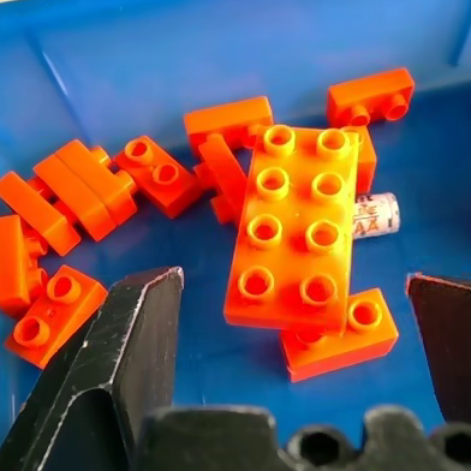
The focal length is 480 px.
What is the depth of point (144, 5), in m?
0.138
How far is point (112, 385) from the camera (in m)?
0.061
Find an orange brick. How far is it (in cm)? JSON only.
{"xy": [312, 353], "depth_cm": 13.2}
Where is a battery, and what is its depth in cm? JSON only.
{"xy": [377, 212], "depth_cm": 15.8}
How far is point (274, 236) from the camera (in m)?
0.125
